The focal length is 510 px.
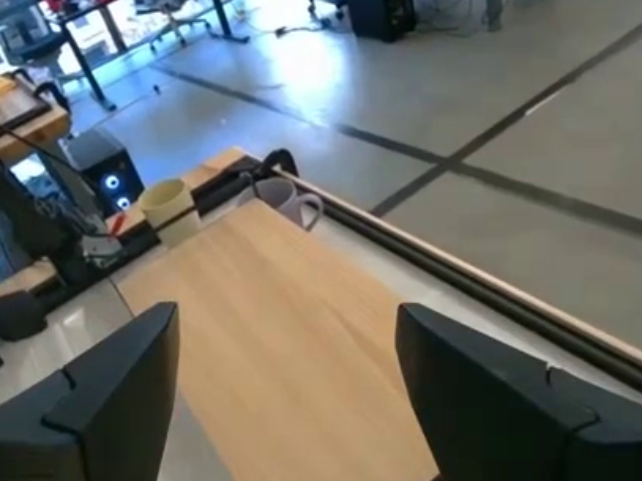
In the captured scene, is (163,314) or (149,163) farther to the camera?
(149,163)

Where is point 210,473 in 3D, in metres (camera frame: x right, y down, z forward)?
(-0.112, 0.236, 0.508)

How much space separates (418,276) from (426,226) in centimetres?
154.6

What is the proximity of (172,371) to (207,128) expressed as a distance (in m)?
3.591

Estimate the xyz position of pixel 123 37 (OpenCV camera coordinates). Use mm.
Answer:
(-1814, -1875, 4503)

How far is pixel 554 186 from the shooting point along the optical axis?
7.247ft

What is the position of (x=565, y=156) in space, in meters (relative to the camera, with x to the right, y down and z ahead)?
(1.035, -0.358, 2.340)

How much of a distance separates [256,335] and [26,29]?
451.0 centimetres

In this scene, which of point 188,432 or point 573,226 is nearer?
point 188,432

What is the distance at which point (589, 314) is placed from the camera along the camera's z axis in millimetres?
1678

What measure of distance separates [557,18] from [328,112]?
5.254ft

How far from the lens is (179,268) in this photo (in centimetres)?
54.8

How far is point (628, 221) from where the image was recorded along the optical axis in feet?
6.426

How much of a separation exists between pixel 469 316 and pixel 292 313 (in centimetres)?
24.7

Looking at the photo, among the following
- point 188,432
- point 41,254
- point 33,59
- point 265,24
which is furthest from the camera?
point 265,24

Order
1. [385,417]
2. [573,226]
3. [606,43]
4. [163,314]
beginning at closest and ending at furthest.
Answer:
[163,314] < [385,417] < [573,226] < [606,43]

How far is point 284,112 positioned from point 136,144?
1135mm

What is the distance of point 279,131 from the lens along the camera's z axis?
10.531ft

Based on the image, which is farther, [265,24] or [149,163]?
[265,24]

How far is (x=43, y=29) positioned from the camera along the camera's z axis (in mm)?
3955

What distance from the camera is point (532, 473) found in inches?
2.77

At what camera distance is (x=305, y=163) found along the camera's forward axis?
2.827 m

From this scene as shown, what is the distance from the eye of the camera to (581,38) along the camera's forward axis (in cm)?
318.0
